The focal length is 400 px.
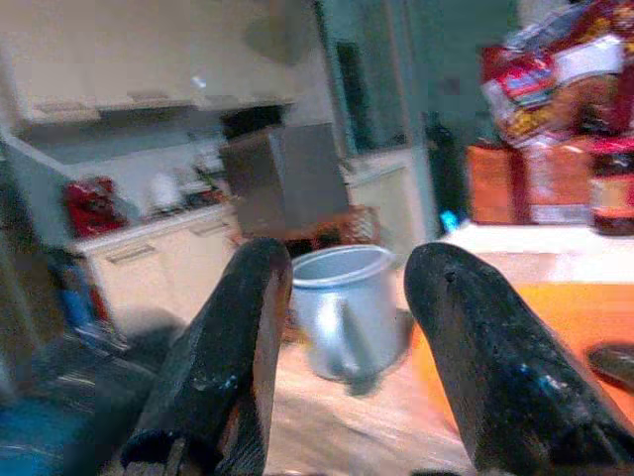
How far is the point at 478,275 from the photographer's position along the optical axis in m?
0.077

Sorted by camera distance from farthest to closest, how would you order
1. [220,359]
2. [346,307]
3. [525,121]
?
[525,121] > [346,307] > [220,359]

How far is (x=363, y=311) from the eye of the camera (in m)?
0.266

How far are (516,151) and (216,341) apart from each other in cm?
57.0

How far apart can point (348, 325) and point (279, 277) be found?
193 millimetres

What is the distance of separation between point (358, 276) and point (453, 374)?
7.31 inches

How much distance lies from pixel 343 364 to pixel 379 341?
0.109 ft

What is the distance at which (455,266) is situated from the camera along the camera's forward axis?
0.267ft

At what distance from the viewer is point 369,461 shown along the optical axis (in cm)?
23.4

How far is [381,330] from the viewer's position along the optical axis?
0.269 m

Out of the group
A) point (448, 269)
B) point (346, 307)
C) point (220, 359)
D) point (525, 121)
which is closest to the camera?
point (220, 359)

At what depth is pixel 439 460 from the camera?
222 millimetres

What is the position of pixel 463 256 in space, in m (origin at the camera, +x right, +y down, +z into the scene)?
(0.031, 0.005, 0.086)

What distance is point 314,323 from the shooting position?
28.4cm

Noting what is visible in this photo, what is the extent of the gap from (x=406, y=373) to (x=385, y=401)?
0.094 feet

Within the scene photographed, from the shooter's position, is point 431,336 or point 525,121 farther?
point 525,121

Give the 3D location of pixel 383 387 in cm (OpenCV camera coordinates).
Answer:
(4.7, 10.9, 28.3)

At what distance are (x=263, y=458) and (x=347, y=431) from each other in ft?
0.707

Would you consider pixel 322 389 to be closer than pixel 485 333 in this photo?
No

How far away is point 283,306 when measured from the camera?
9.1cm

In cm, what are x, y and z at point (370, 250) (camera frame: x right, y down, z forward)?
(4.3, 1.4, 32.2)

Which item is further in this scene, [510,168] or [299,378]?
[510,168]

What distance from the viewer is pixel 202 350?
0.199 ft
